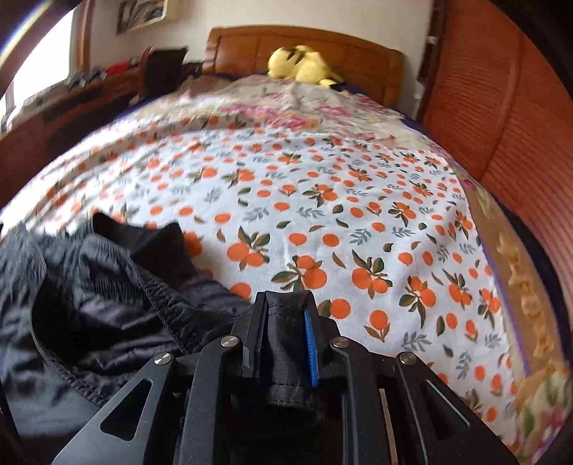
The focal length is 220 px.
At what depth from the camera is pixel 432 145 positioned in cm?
47.8

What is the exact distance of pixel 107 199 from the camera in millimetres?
261

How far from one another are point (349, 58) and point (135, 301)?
1637mm

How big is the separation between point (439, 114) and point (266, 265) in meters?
1.24

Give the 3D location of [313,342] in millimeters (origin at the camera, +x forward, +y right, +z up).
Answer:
(77, 11, -38)

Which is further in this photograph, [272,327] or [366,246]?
[366,246]

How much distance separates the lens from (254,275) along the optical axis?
0.663ft

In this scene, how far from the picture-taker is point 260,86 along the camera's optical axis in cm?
96.4

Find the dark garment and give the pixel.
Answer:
(107, 286)

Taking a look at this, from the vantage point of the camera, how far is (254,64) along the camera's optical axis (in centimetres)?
112.7

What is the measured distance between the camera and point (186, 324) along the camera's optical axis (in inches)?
5.10

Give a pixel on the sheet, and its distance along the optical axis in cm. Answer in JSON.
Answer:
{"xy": [322, 200], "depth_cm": 29.6}

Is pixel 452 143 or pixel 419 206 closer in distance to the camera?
pixel 419 206

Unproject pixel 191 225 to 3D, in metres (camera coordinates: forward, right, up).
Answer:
(0.240, -0.109, 0.020)

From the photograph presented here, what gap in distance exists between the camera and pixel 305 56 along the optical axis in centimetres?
93.0

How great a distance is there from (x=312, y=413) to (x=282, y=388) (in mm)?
17

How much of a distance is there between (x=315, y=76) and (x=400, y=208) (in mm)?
1134

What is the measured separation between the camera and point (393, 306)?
185 millimetres

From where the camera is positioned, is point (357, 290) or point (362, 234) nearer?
point (357, 290)
